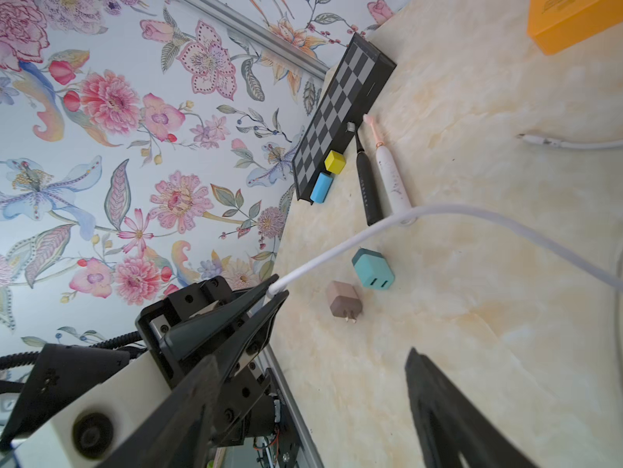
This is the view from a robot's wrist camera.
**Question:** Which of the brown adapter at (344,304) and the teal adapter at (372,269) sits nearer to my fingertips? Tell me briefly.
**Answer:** The teal adapter.

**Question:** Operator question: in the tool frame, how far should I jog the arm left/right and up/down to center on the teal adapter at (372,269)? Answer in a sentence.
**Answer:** Aligning the claw with the teal adapter at (372,269) in the gripper's frame takes 2.7 inches right and 4.1 inches down.

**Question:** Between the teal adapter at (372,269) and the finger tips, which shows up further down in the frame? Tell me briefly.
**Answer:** The finger tips are further down in the frame.

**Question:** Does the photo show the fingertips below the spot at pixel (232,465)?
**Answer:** No.

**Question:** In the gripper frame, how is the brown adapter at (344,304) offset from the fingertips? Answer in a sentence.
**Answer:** Go 1.5 inches right, 6.6 inches down and 8.6 inches forward.

